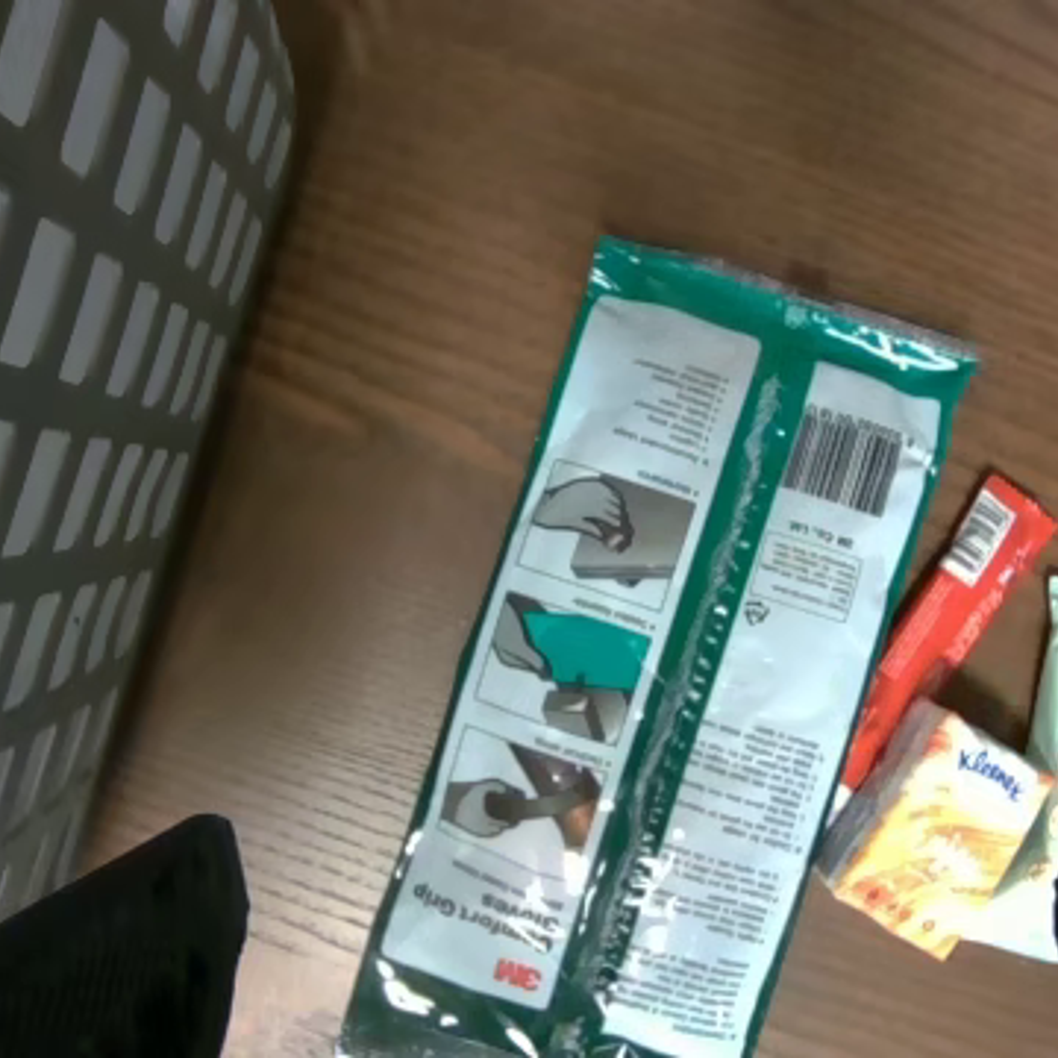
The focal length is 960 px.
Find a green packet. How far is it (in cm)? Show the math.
Pixel: (742, 442)
Opposite edges: (471, 640), (840, 760)
Apparent size = sqrt((840 - 471)^2 + (760 - 640)^2) = 388 px
Real size: about 13.1 cm
Distance from the camera = focal length * real size / apparent size = 960 * 13.1 / 388 = 32.4 cm
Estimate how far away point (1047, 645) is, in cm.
34.3
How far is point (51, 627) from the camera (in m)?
0.219
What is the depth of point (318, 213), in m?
0.333
